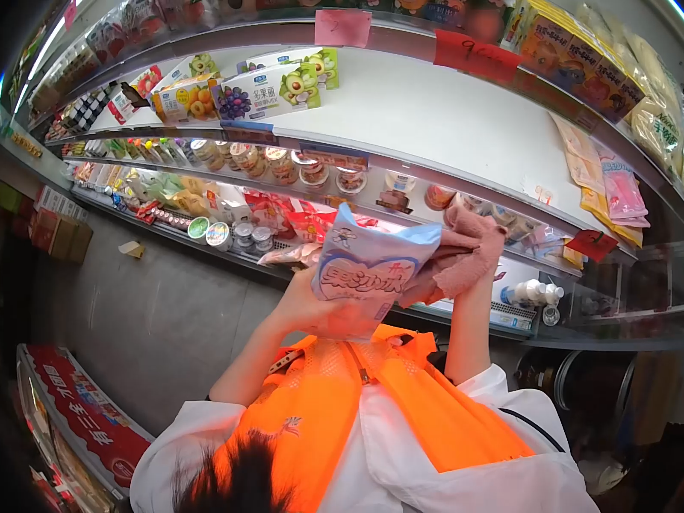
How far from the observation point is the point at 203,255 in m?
1.347

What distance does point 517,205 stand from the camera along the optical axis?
0.490 meters

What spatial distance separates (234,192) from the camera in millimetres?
1133

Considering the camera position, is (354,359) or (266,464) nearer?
(266,464)

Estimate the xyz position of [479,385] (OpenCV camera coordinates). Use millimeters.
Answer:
(186, 180, 296)

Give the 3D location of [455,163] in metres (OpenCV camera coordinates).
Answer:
(0.236, -0.196, 0.491)

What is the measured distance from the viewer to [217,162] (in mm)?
815

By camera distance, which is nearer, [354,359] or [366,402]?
[366,402]

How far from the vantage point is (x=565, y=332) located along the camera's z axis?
2.751 feet

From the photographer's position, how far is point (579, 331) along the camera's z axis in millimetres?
781

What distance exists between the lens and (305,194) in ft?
2.684

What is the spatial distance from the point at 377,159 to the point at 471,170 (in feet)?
0.672

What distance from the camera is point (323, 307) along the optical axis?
1.114ft

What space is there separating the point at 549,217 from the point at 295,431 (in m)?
0.650

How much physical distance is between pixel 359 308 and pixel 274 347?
0.135m

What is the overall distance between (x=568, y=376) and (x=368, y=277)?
3.977 ft

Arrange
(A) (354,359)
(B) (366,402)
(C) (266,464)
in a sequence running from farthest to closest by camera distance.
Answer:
(A) (354,359)
(B) (366,402)
(C) (266,464)

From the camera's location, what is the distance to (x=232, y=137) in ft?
1.862

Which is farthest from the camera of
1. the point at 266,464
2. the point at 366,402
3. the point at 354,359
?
the point at 354,359

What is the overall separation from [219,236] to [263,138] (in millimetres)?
587

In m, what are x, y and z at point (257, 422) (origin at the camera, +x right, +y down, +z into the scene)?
(-0.094, 0.177, 0.231)

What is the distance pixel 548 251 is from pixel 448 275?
71.2 cm
